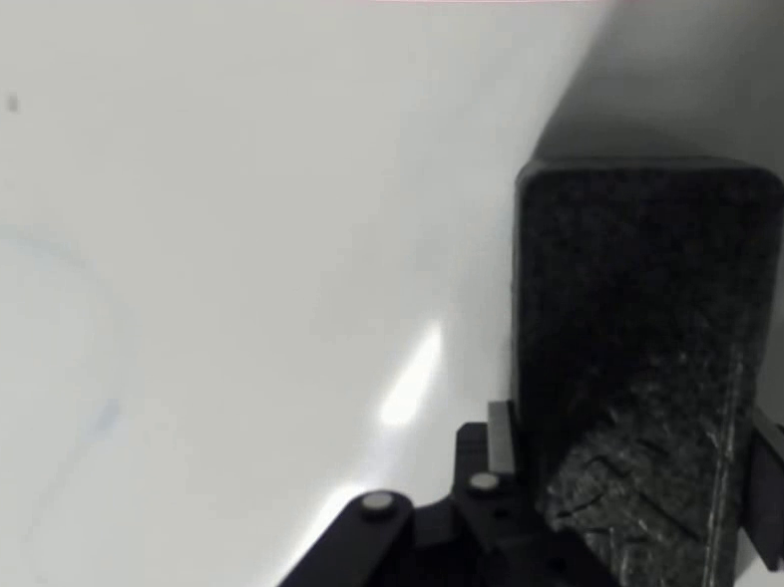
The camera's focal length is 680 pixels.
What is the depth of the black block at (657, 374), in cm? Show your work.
Real size: about 5.1 cm
Endpoints: (513, 356), (756, 387)
Size in pixels = sqrt((756 - 513)^2 + (387 - 356)^2) = 245 px
Depth = focal length * real size / size in pixels = 680 * 5.1 / 245 = 14.2 cm
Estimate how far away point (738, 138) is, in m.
0.157
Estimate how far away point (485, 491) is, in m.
0.123
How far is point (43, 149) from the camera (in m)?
0.159
